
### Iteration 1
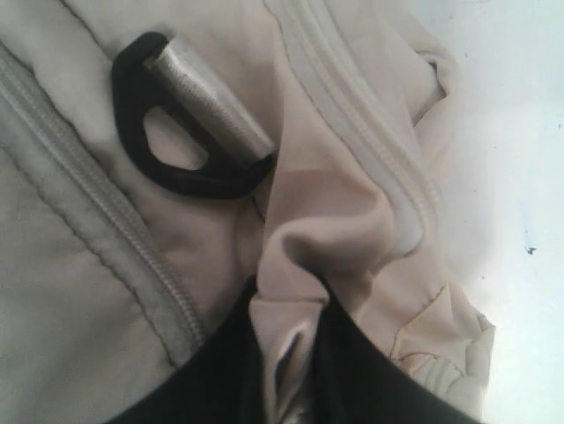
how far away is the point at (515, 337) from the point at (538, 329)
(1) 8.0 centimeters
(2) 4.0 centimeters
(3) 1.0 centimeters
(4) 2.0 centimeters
3

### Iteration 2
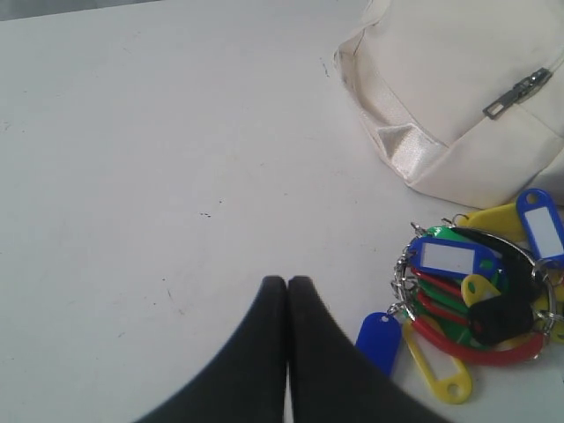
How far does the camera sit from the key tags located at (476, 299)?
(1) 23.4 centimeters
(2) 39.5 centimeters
1
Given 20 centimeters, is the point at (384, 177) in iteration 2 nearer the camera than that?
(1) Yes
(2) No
2
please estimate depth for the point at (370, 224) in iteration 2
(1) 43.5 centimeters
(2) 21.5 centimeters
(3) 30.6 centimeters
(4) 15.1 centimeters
3
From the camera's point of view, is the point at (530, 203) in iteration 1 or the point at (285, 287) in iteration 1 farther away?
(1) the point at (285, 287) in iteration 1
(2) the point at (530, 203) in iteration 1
2
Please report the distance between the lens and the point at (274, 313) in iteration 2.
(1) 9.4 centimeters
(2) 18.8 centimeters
1
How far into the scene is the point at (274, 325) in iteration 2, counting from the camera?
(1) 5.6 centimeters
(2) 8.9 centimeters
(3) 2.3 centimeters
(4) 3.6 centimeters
2
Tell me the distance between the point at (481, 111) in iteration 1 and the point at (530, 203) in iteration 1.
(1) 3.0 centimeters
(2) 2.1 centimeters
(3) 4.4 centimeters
3
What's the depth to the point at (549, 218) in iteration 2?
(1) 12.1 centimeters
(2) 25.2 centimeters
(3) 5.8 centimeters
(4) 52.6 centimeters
2
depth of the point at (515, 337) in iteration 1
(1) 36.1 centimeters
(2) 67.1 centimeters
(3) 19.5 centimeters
3
